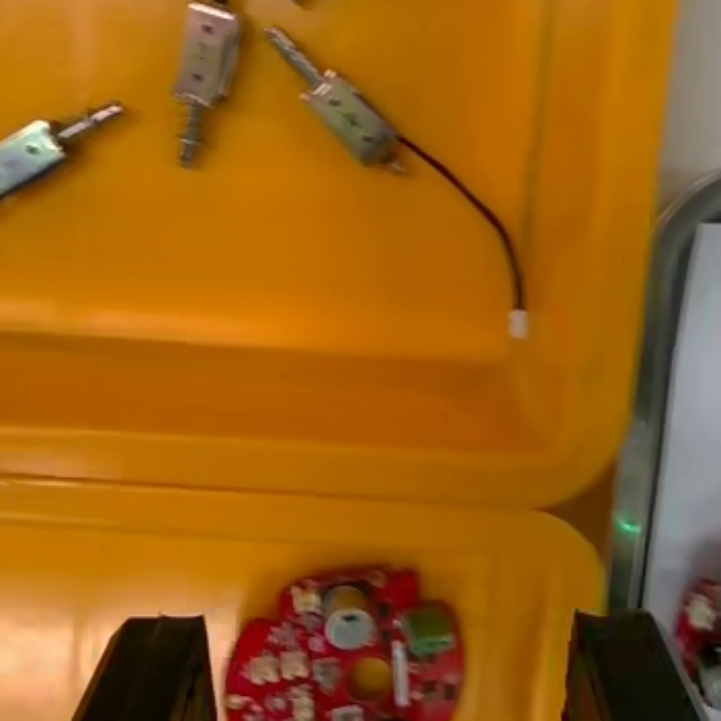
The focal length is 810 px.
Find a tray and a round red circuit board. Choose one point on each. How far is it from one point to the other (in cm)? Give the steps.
Tray: at (527, 15), depth ~ 26.0 cm
Round red circuit board: at (355, 674), depth ~ 30.1 cm
Gap across the image ~ 24.2 cm
Depth gap = 30.1 - 26.0 = 4.1 cm
Distance = sqrt(gap across the image**2 + depth gap**2) = sqrt(24.2**2 + 4.1**2) = 24.5 cm
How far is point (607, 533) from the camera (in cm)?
28.6
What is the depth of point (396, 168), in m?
0.266
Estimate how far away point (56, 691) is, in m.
0.308
